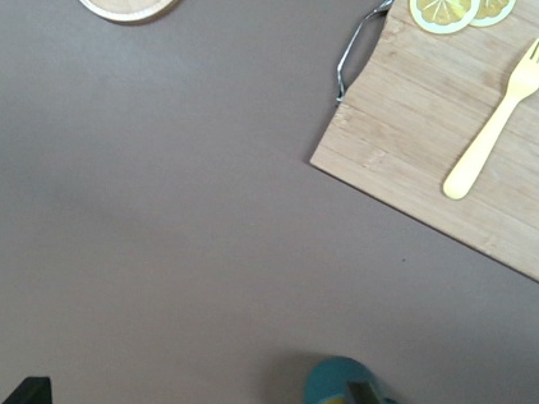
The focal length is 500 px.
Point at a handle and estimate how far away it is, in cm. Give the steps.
Pixel: (469, 166)
Endpoints: (449, 197), (514, 98)
Apparent span = √((514 − 449)² + (197 − 98)²) = 118 px
Actual span ≈ 10.5 cm
Distance = focal length × actual span / apparent span = 500 × 10.5 / 118 = 44.5 cm
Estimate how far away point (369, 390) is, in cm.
14.1
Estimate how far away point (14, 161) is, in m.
0.538
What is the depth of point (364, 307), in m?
0.500
